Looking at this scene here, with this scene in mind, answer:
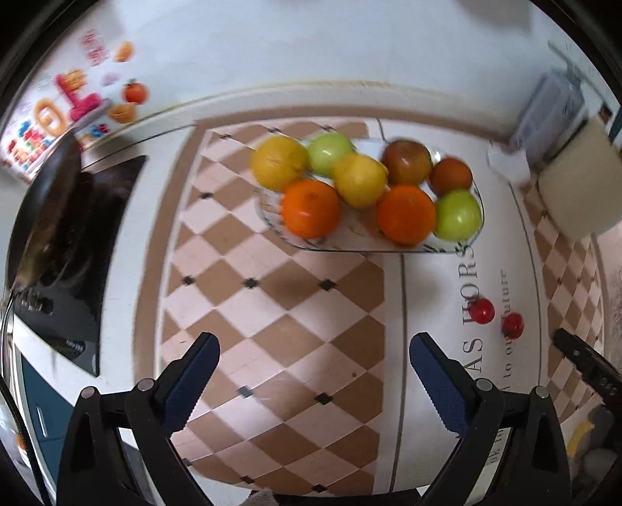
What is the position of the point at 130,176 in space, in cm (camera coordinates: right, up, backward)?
(-34.4, 16.8, -32.8)

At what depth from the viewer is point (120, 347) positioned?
23.8 centimetres

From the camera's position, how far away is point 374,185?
0.703 ft

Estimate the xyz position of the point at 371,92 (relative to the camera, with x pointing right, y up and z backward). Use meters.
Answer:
(0.094, 0.281, -0.304)

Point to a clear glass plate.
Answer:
(350, 247)

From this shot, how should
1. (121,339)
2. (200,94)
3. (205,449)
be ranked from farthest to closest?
(200,94)
(121,339)
(205,449)

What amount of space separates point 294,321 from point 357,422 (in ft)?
0.422

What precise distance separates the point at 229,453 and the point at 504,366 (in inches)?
13.58

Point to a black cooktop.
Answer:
(78, 273)

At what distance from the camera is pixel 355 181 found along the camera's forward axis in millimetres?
213

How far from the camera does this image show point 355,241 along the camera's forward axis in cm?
25.2

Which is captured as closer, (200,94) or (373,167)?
(373,167)

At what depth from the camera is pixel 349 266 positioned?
0.256 m

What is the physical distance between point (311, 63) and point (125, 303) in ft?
1.470

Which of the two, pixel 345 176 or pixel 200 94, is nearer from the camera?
pixel 345 176

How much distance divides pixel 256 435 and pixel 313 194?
26.0cm

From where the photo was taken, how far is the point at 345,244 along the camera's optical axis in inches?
9.88

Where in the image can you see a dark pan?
(43, 202)

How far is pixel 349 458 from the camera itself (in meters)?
0.192

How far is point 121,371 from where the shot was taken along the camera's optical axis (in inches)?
8.93
